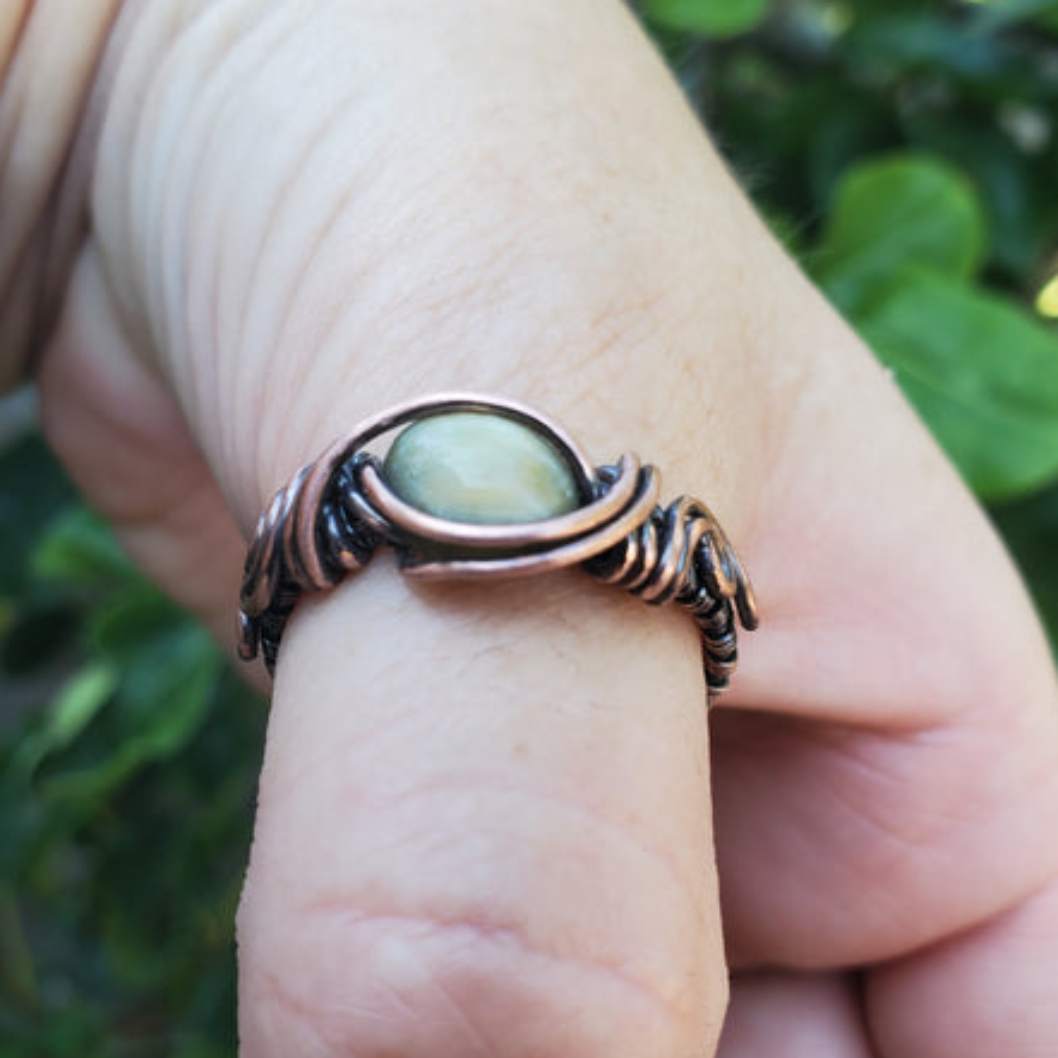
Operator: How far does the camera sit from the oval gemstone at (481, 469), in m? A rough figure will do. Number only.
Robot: 0.10
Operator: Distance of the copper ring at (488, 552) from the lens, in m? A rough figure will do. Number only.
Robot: 0.10
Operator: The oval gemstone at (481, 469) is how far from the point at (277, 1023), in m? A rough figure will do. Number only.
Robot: 0.03
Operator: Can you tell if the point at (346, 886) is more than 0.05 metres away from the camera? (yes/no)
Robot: Yes
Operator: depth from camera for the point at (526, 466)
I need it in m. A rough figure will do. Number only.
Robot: 0.10
